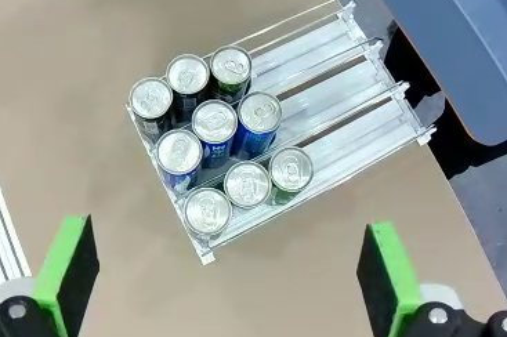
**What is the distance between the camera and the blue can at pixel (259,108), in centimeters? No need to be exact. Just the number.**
56

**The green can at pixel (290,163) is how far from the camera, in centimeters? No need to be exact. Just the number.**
54

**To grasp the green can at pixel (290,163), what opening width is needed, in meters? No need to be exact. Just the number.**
0.05

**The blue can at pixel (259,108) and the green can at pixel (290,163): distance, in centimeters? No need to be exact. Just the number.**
7

